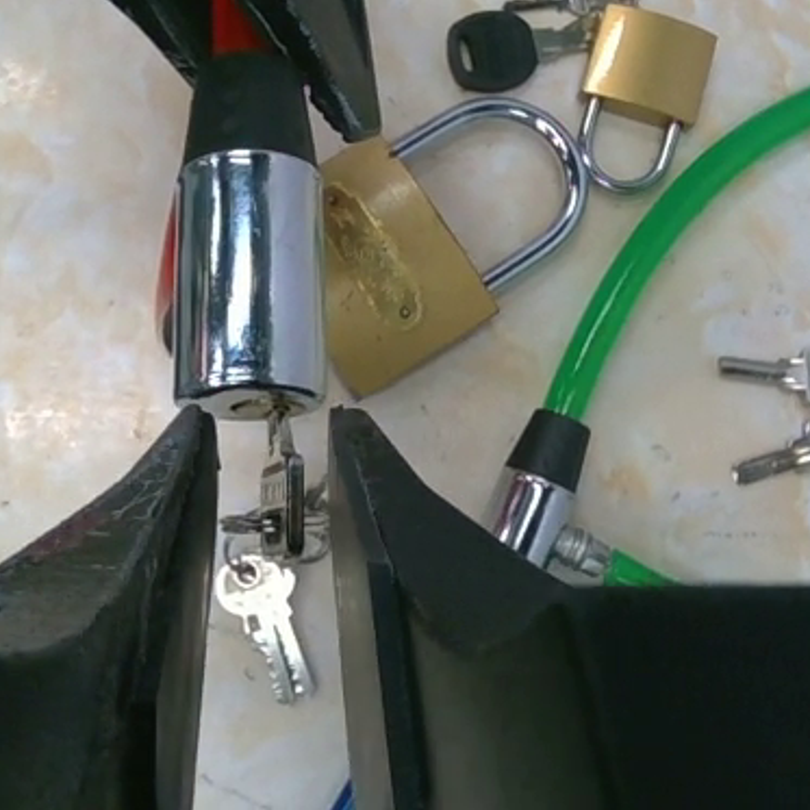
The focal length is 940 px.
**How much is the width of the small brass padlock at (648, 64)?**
It's about 37 millimetres across.

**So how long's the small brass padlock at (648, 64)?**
Somewhere around 57 millimetres.

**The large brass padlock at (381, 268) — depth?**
274 millimetres.

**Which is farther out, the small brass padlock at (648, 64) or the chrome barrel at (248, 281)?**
I'd go with the small brass padlock.

